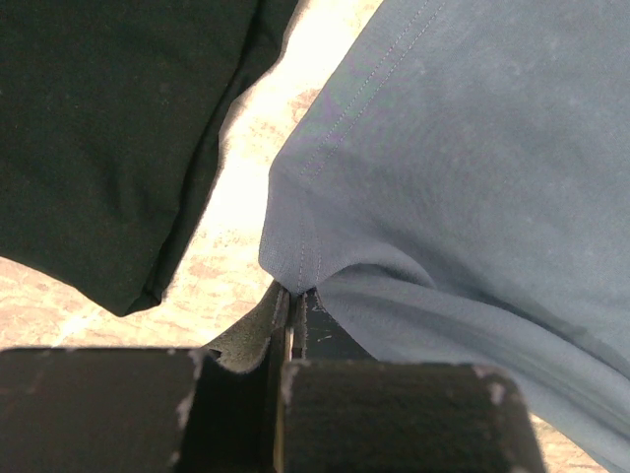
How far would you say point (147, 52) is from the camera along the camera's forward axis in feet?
0.51

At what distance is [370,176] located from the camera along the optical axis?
18.5 centimetres

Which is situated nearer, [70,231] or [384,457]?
[384,457]

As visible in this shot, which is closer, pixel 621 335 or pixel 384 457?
pixel 384 457

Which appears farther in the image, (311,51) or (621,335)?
(621,335)

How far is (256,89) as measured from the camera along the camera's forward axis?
18.0cm

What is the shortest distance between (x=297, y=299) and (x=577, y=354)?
174mm

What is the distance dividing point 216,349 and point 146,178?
119 millimetres

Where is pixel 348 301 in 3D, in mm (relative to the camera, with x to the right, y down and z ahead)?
(18, 32, 198)

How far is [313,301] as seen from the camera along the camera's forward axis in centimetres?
11.3

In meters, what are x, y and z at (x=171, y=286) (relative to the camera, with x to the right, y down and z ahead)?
(-0.081, 0.027, 0.219)

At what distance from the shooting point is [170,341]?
23.2 cm

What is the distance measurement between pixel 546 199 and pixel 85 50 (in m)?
0.22

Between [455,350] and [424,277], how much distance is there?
51mm

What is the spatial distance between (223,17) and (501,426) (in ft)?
0.55

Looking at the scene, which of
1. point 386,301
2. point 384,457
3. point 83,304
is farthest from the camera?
point 83,304

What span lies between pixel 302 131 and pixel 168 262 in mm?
99

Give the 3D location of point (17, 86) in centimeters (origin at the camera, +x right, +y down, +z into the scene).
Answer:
(-12.6, -6.5, 16.2)

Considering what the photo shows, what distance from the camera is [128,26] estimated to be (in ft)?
0.50

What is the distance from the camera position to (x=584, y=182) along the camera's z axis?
0.18 meters

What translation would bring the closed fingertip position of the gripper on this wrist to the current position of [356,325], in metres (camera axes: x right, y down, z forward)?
(0.029, 0.029, 0.059)

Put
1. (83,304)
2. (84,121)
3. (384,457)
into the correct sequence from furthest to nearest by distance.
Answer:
1. (83,304)
2. (84,121)
3. (384,457)

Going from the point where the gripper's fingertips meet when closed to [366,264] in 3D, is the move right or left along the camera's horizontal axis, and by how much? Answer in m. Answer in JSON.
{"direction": "right", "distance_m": 0.032}

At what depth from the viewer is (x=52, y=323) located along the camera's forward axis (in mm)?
232

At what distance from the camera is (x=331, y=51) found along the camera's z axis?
17.3 cm

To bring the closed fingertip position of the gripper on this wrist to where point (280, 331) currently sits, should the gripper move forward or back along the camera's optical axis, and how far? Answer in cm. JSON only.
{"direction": "back", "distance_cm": 5.9}

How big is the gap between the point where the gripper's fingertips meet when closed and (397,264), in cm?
6.1
